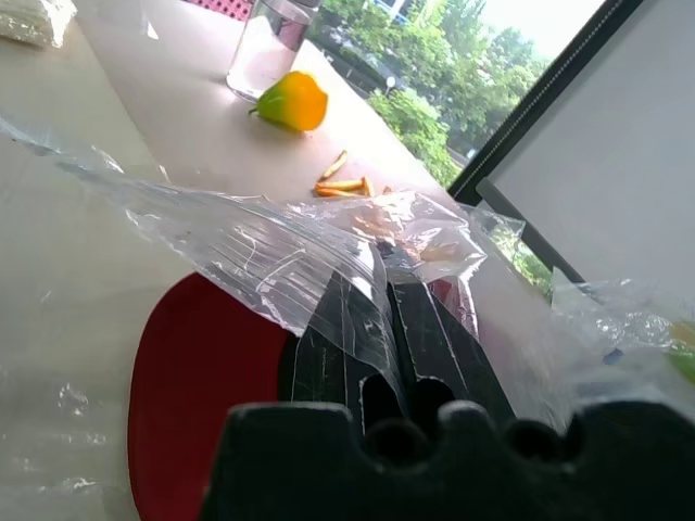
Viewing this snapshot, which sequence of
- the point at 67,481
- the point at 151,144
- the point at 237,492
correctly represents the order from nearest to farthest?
the point at 237,492 → the point at 67,481 → the point at 151,144

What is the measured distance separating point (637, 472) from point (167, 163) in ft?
1.129

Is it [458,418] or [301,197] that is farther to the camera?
[301,197]

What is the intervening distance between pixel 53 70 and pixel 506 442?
0.433 m

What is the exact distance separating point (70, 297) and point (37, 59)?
25.4 centimetres

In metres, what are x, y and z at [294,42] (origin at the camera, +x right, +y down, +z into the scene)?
(-0.048, -0.227, 0.447)

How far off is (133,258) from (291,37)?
305 millimetres

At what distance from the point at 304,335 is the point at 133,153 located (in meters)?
0.306

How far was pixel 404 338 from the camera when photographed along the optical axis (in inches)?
2.73

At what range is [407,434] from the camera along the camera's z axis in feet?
0.204

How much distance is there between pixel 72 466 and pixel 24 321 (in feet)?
0.242

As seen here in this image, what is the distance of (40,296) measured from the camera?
21.1 cm

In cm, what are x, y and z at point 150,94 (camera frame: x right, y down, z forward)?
(-17.9, -15.6, 40.2)

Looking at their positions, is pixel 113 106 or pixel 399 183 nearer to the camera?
pixel 113 106

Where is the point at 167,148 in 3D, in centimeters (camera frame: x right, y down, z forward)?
(-14.1, -9.2, 34.9)

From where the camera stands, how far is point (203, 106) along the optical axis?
17.14 inches

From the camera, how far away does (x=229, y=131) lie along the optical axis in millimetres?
422

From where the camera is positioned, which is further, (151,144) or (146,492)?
(151,144)

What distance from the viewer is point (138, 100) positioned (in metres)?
0.385

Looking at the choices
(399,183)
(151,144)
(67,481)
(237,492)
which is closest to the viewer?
(237,492)

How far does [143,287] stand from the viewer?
238mm

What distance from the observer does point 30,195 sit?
250 mm

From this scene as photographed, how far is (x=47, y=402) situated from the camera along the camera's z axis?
18.0cm
